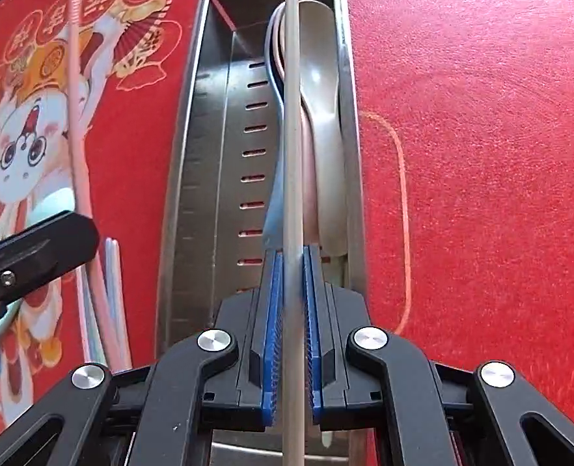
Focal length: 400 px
The 3D distance between the worktop located at [558, 124] and the white chopstick located at [291, 151] comes to 15.5 cm.
The 3D distance between the spot at pixel [237, 152] and the spot at pixel [527, 210] comes to 16.5 cm.
The 3D distance between the spot at pixel [490, 284] and the spot at pixel [144, 0] comes to 35.7 cm.
The 3D distance between the spot at pixel [205, 299] and the spot at pixel [73, 279] comes to 11.6 cm.
The worktop located at [558, 124] has a depth from the camera of 17.5 cm.
Of the white chopstick located at [291, 151] and the spot at pixel [440, 192], the camera is closer to the white chopstick located at [291, 151].
Of the spot at pixel [144, 0] and the spot at pixel [73, 279], the one sitting further away is the spot at pixel [144, 0].
Seen from the camera, the spot at pixel [237, 152] lies at a depth of 23.3 cm.
